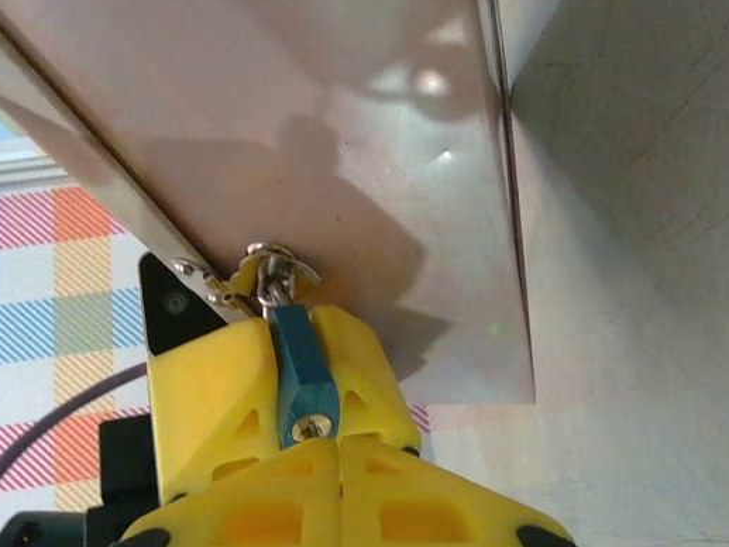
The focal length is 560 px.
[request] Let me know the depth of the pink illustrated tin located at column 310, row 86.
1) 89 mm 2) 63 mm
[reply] 1
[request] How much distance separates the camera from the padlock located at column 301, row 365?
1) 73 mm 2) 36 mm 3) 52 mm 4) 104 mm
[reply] 4
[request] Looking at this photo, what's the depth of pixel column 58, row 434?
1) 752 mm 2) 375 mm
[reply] 1
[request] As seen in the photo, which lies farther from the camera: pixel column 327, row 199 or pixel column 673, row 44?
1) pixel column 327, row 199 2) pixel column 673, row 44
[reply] 2
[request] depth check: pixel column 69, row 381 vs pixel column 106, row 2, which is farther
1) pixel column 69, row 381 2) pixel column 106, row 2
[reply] 1
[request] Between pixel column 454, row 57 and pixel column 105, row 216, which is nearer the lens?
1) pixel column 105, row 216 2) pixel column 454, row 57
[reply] 2
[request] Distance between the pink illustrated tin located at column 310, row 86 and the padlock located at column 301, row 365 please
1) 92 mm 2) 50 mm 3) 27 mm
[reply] 2
